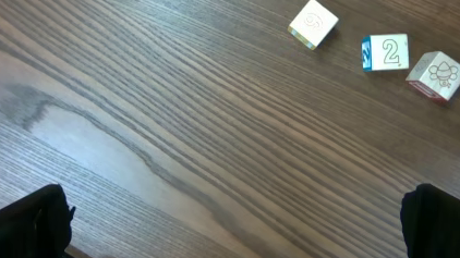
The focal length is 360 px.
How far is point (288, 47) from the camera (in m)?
0.327
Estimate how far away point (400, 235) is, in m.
0.315
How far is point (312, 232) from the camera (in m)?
0.321
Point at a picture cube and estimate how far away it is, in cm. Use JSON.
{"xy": [438, 74], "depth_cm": 28.7}
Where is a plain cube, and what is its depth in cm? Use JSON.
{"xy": [314, 22], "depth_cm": 29.6}
